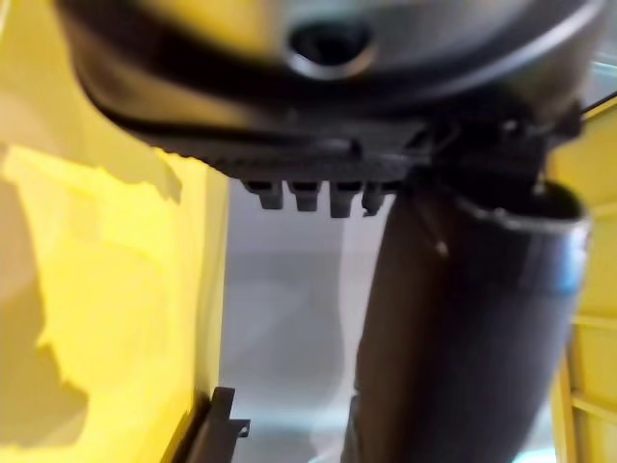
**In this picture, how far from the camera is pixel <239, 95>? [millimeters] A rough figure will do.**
48 mm

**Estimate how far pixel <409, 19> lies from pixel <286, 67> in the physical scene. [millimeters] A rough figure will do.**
19 mm

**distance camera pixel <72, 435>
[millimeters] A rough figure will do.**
107 mm

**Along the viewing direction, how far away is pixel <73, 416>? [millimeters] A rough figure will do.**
109 mm

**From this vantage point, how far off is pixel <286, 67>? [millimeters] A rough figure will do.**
46 mm

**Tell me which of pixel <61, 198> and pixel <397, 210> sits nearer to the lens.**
pixel <397, 210>

